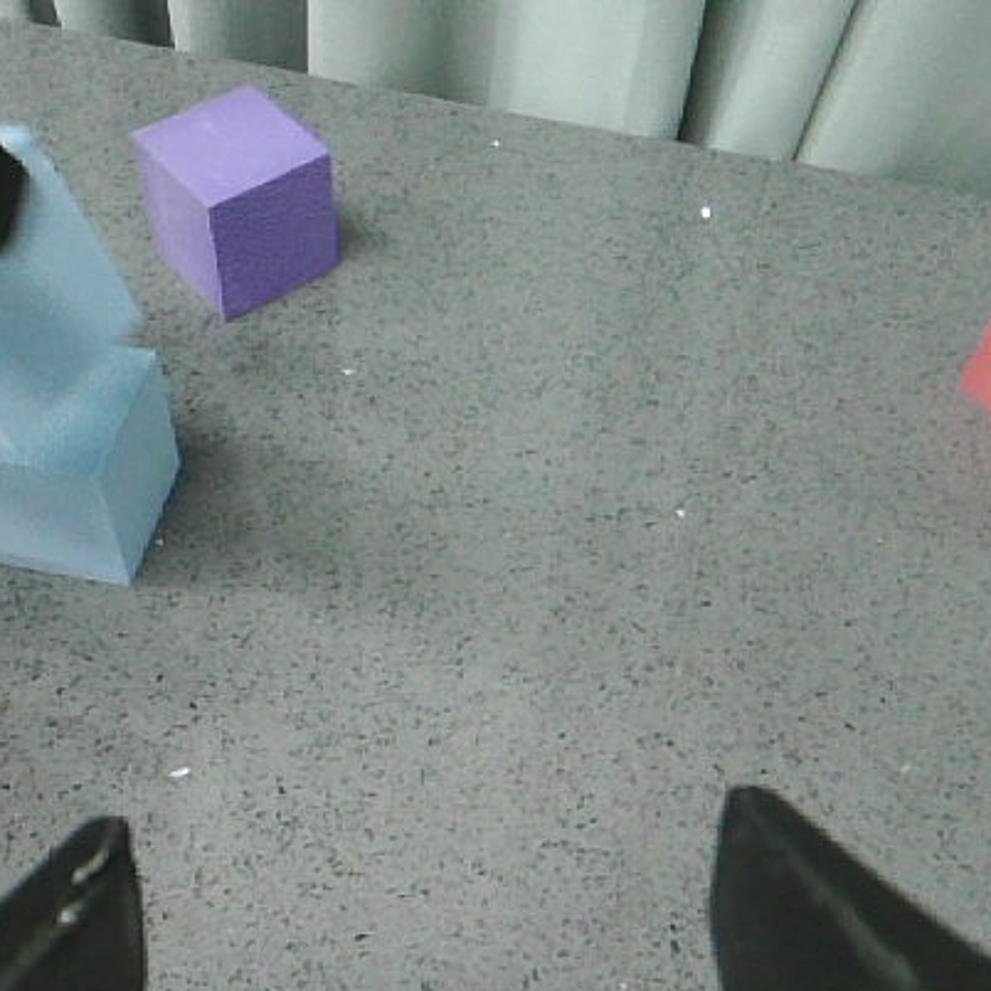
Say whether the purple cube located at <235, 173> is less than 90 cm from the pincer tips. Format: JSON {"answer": true}
